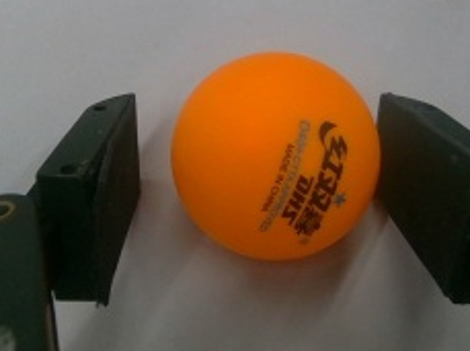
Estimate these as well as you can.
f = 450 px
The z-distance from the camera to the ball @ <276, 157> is 7.0 centimeters.
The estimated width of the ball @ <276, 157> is 3.7 centimeters.
